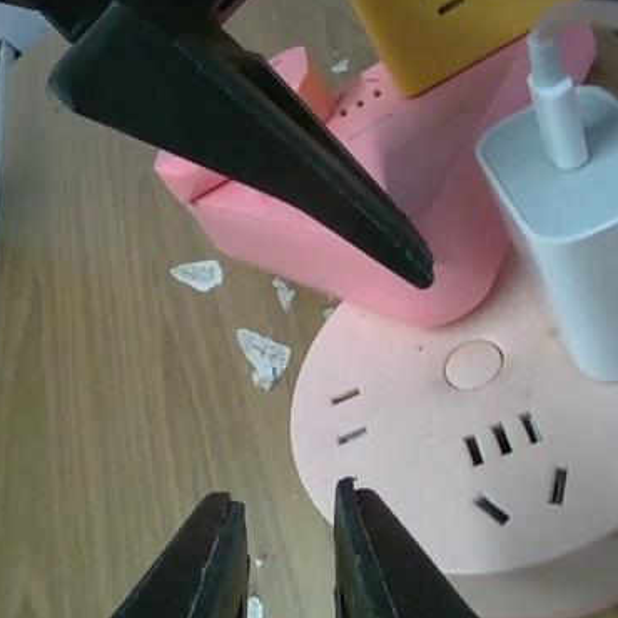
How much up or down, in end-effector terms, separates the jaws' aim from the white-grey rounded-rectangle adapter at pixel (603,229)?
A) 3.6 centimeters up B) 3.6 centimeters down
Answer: A) 3.6 centimeters up
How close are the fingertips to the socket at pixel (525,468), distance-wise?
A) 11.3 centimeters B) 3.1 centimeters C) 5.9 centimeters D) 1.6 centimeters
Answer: C) 5.9 centimeters
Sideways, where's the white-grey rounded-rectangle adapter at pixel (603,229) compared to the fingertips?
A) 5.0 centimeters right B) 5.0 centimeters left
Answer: A) 5.0 centimeters right
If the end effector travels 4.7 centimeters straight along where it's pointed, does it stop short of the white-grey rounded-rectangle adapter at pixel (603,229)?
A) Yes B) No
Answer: B) No
